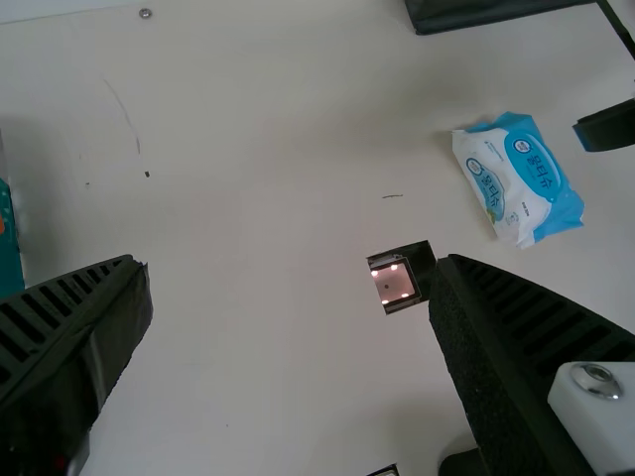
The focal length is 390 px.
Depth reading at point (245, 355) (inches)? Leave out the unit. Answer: 14.0
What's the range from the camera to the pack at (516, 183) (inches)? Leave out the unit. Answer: 14.8
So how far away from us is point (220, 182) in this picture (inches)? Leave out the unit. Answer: 15.8
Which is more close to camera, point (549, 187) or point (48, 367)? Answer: point (48, 367)
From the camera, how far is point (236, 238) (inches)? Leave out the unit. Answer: 15.3
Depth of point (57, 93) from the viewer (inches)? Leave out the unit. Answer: 16.1
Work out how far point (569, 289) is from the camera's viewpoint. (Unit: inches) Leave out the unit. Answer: 16.3
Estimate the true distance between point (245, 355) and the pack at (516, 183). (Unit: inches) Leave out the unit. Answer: 12.1
